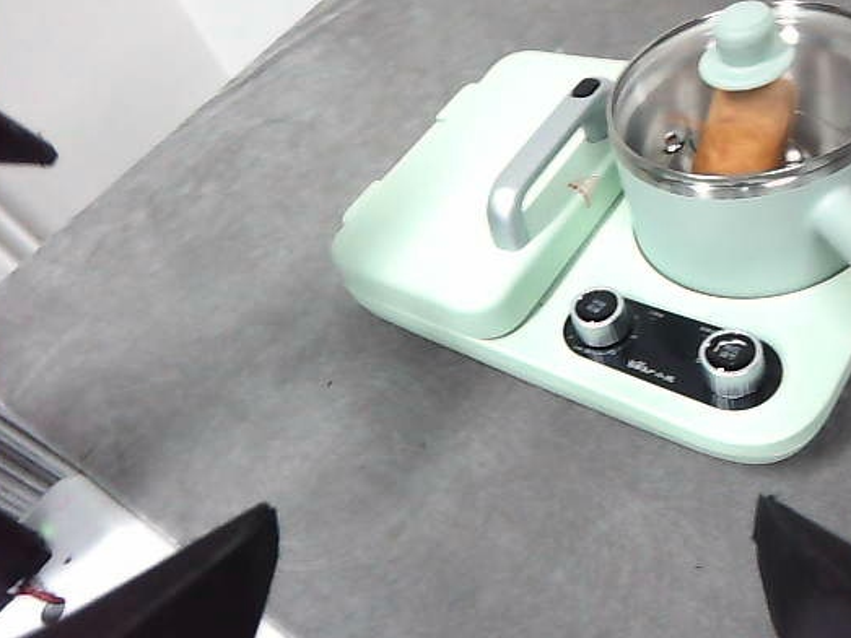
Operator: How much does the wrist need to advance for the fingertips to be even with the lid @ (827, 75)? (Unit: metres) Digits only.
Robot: 0.343
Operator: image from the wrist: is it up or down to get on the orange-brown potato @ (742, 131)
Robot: up
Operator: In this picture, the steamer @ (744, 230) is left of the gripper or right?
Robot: right
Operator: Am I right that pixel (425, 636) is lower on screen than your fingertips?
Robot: yes
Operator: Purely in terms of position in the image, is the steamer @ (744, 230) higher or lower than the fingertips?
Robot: higher
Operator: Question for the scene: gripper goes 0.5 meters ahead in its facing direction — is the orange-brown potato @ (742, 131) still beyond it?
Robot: no
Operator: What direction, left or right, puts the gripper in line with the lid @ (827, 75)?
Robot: right
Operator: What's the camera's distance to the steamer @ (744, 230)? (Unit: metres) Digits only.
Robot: 0.388
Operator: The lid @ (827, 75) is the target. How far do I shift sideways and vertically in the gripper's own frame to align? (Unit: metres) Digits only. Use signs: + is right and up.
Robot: 0.178, 0.065
